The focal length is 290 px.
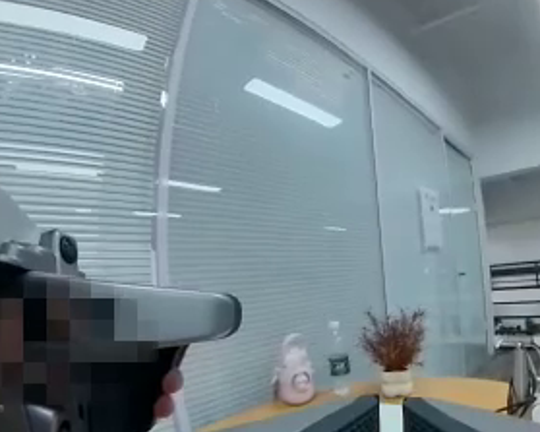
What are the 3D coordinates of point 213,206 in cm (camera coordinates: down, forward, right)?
(-3.3, 103.4, -18.7)

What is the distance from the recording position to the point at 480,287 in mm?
2419

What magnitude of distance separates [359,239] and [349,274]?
196 millimetres

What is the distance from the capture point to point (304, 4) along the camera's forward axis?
4.924ft

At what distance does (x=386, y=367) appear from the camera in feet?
2.313

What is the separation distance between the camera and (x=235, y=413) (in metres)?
0.889

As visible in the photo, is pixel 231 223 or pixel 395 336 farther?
pixel 231 223

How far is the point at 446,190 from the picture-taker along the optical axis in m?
2.178

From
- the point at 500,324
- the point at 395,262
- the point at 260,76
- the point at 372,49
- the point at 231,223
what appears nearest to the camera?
the point at 231,223

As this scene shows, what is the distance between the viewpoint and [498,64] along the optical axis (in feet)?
8.553

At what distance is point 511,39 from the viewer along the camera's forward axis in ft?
7.342

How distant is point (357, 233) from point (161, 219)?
89.6 cm

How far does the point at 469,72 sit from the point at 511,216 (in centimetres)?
262.0

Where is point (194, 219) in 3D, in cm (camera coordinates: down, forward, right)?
(1.0, 98.8, -24.1)

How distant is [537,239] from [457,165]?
274.4cm

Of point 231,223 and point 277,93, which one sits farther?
point 277,93

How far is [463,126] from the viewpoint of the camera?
2696 millimetres

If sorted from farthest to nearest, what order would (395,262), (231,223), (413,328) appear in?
(395,262) > (231,223) > (413,328)

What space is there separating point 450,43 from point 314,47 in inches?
87.94

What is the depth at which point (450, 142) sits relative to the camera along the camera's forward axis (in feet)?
7.866

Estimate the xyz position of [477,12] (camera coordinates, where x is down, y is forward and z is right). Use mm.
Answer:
(-2147, 2145, 1818)

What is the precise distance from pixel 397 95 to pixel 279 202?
1.362 meters

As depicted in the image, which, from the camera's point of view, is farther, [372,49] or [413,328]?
[372,49]
